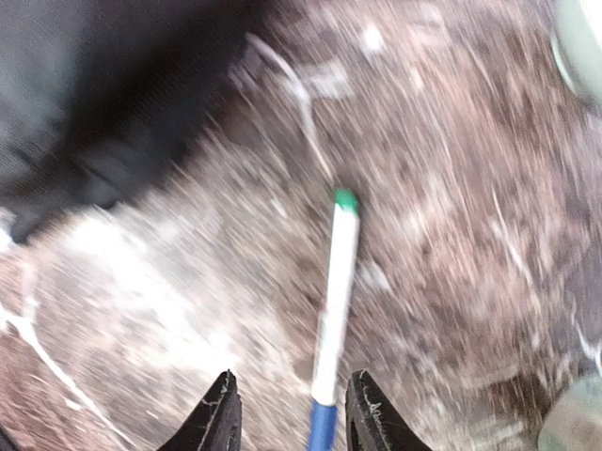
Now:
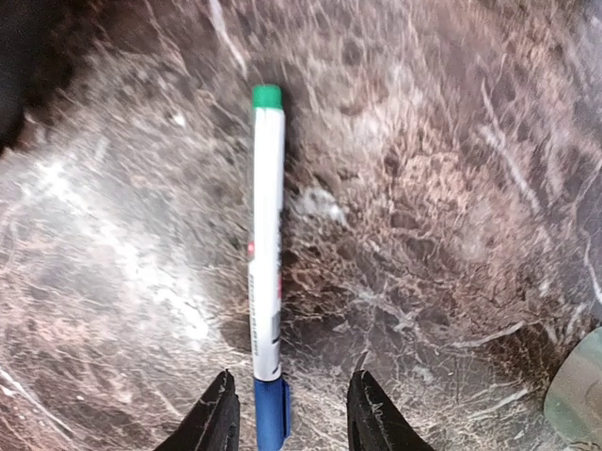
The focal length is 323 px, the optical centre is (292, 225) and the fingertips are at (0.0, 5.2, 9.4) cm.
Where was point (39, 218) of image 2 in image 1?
[151, 268]
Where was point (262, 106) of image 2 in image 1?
[341, 205]
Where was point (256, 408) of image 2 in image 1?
[311, 428]
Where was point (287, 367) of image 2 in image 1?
[339, 396]
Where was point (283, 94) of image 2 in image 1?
[355, 197]
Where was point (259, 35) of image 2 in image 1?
[341, 152]
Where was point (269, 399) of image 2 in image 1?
[321, 420]
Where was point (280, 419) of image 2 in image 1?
[327, 438]
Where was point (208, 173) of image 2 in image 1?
[298, 250]
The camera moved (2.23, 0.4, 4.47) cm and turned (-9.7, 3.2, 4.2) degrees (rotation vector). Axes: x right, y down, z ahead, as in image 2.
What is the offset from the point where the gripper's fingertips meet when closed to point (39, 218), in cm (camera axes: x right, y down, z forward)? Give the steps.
In image 1: (151, 268)
Lens distortion: too large to triangulate
Estimated depth: about 10.1 cm
Right of the camera: about -10.0 cm
Down from the camera: about -0.3 cm
From the fingertips = (right, down, depth) - fingertips = (-10.0, -0.3, 10.1) - (0.0, 5.2, 9.4) = (-10.0, -5.5, 0.7) cm
Would the fingertips close on that exact spot? no
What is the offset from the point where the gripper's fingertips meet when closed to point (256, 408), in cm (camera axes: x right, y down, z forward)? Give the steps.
In image 1: (311, 428)
Lens distortion: too large to triangulate
Estimated depth: about 11.0 cm
Right of the camera: about -1.4 cm
Down from the camera: about 7.0 cm
From the fingertips = (right, down, depth) - fingertips = (-1.4, 7.0, 11.0) - (0.0, 5.2, 9.4) = (-1.4, 1.8, 1.6) cm
Would the fingertips close on that exact spot? no
